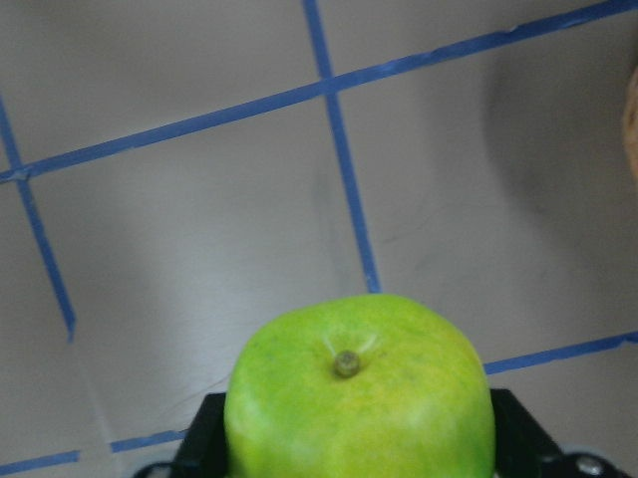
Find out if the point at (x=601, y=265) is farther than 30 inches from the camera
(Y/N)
N
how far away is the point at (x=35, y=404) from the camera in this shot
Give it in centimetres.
38.8 centimetres
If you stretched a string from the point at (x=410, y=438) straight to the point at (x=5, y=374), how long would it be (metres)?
0.400 metres
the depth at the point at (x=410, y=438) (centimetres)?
11.0 centimetres
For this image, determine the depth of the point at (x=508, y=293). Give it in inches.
13.7 inches
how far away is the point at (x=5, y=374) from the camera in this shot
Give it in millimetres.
384 millimetres
